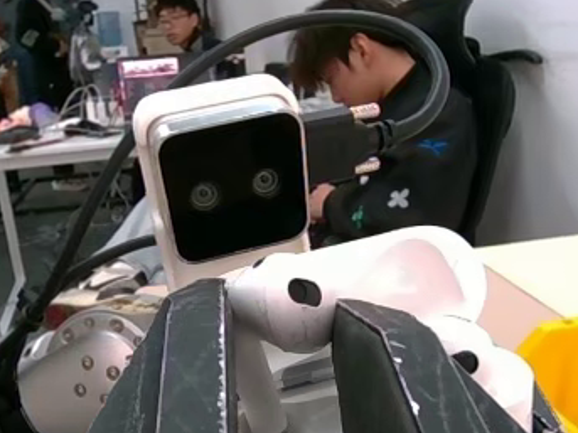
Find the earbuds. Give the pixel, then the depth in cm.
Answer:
[280, 297], 9.7 cm

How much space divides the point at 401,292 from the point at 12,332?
0.641 feet

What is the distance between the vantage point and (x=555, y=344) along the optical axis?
433 mm

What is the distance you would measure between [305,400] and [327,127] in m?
0.093

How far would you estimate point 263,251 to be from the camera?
0.194 m

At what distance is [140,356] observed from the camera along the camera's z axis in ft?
0.240

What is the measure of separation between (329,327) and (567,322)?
0.388 meters

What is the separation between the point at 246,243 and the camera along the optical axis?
0.628ft

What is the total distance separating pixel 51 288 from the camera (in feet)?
0.809

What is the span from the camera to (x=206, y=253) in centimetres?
18.8

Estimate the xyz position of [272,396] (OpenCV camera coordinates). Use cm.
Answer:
(-0.3, 3.2, 11.6)

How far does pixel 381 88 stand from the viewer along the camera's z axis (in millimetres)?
1206

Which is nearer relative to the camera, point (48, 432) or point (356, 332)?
point (356, 332)

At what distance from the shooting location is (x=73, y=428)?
0.266 m

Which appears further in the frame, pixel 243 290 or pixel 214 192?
pixel 214 192

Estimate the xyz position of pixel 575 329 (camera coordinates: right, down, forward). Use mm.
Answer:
(183, 73, 436)

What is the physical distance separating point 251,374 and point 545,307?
565 millimetres

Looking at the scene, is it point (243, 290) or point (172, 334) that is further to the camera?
point (243, 290)
